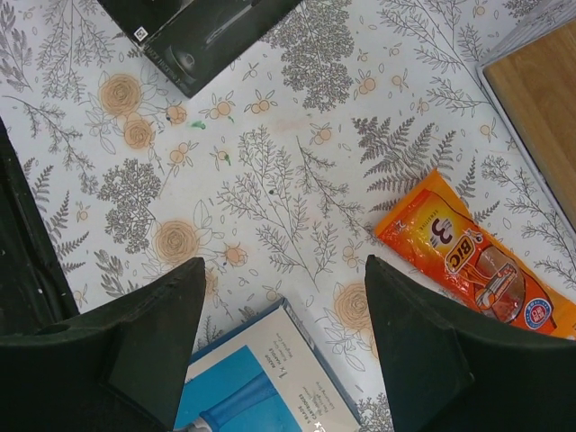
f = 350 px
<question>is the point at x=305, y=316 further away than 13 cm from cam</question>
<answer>Yes.</answer>
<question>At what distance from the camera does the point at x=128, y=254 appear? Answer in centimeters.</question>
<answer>About 31.9 cm from the camera.</answer>
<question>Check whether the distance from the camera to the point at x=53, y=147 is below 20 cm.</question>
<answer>No.</answer>
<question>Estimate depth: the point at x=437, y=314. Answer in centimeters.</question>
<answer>Maybe 8.6 cm.</answer>
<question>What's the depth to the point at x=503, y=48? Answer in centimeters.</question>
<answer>It's about 30.4 cm away.</answer>
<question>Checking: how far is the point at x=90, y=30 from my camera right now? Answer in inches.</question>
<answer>I'd say 13.0 in.</answer>
